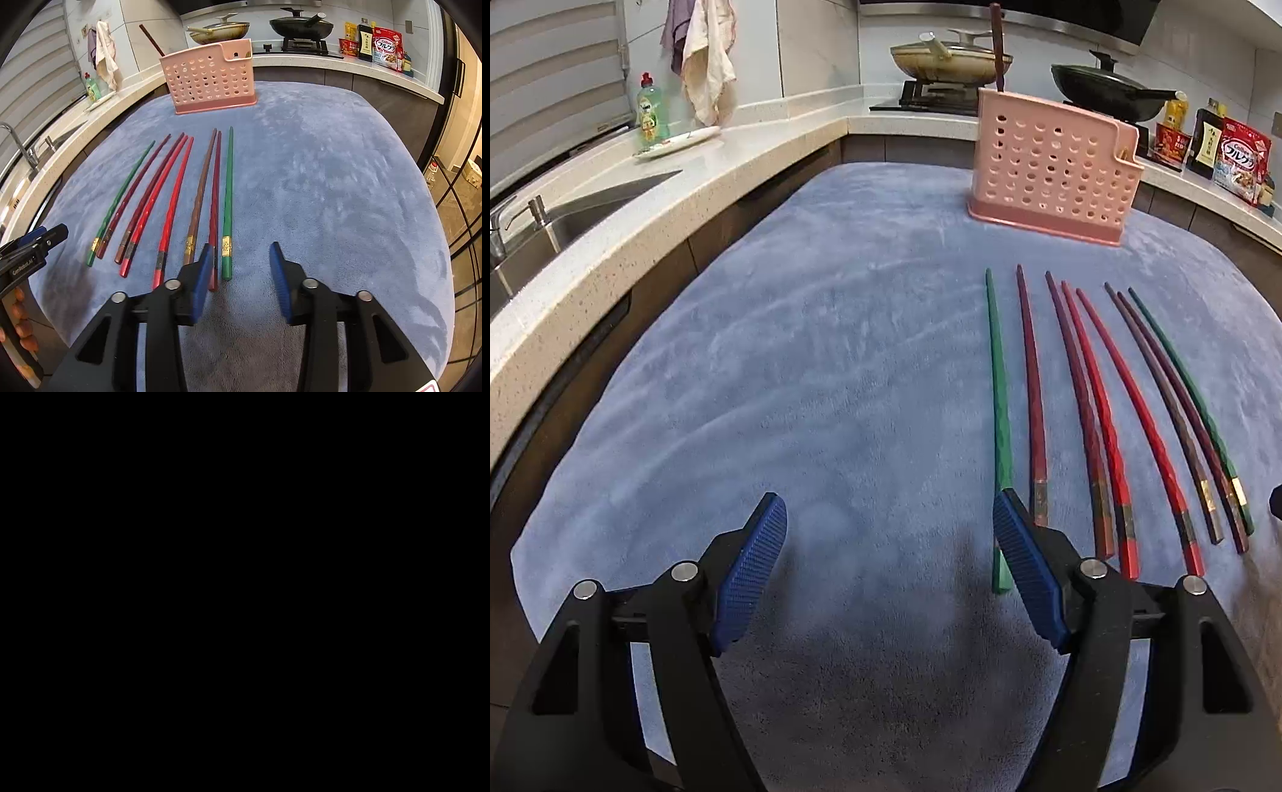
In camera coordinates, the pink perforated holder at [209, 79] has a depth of 30.6 cm.
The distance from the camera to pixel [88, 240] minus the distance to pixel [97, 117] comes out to -21.6 cm.
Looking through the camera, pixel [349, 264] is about 13.7 cm away.
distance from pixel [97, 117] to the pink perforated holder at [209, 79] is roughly 39.6 cm
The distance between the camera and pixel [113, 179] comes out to 25.8 cm.
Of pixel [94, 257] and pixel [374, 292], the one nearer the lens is pixel [374, 292].
